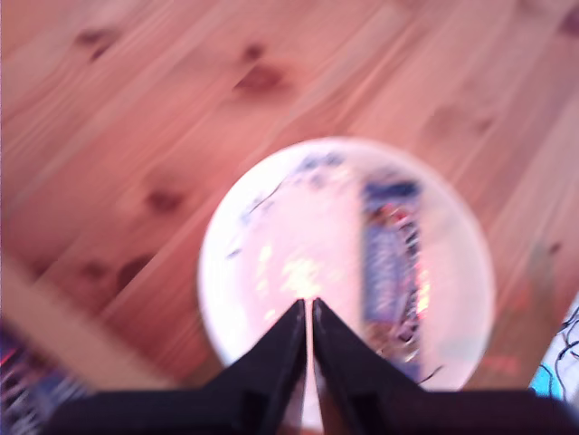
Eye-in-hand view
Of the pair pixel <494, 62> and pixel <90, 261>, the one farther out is pixel <494, 62>.
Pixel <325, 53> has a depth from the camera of 355 mm.
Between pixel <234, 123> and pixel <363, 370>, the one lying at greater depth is pixel <234, 123>.
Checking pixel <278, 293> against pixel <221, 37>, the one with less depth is pixel <278, 293>.
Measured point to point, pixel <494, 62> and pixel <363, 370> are 380 mm apart.
